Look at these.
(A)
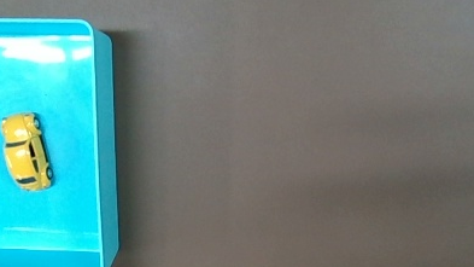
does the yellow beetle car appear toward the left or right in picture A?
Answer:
left
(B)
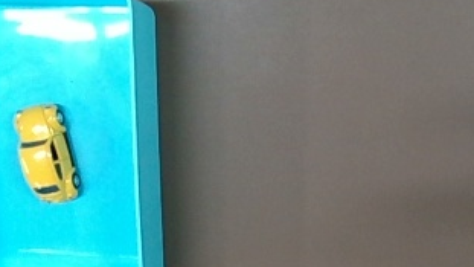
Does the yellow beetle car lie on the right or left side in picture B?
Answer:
left
